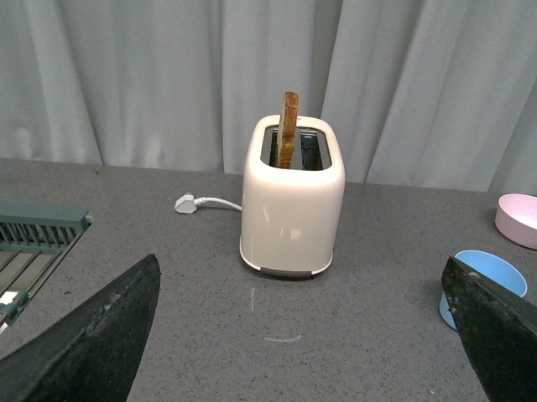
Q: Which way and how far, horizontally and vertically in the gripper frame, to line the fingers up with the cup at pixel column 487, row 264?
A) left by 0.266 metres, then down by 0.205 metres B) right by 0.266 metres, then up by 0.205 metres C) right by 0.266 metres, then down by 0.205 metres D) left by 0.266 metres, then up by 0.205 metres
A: C
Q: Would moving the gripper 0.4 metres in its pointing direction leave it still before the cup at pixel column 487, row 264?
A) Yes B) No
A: B
